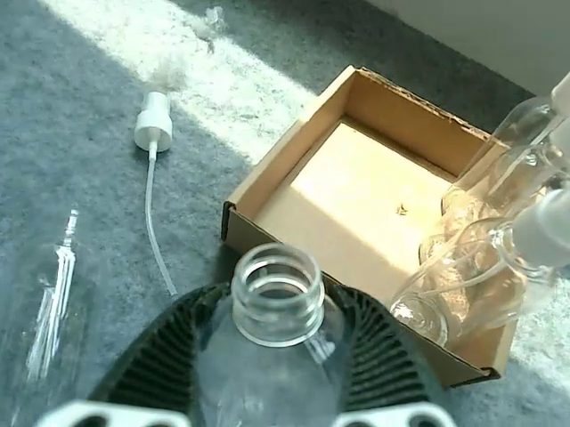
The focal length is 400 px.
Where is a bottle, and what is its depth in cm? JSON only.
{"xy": [495, 273], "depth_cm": 15.9}
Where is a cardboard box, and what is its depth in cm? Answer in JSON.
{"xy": [351, 184], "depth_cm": 27.7}
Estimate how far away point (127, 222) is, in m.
0.232
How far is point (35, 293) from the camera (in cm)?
20.2
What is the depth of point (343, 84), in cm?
27.3
